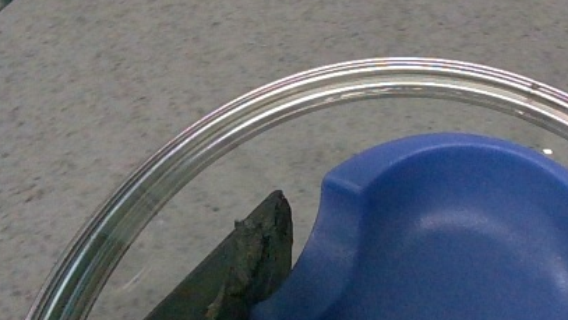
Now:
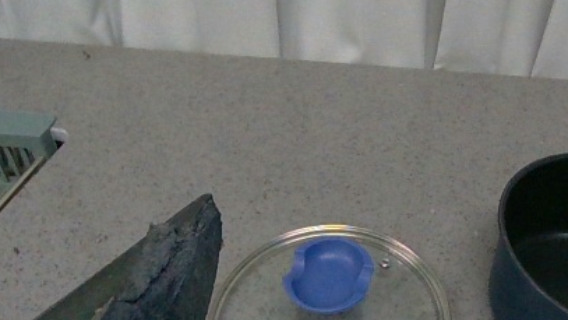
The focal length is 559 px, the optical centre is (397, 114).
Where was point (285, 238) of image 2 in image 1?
hidden
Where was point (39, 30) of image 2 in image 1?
out of view
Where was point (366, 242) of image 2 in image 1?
hidden
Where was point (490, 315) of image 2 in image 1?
out of view
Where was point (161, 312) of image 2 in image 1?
on the gripper
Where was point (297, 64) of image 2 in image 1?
out of view
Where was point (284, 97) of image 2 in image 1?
out of view
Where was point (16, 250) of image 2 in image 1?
out of view
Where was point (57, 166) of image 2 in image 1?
out of view
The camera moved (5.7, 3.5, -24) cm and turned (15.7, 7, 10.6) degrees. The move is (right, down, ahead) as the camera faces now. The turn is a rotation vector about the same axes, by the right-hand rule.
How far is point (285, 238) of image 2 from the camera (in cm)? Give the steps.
Same point in image 1: hidden, so can't triangulate
Depth ~ 45.4 cm
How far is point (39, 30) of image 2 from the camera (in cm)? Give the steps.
Same point in image 1: out of view, so can't triangulate
Depth ~ 71.6 cm
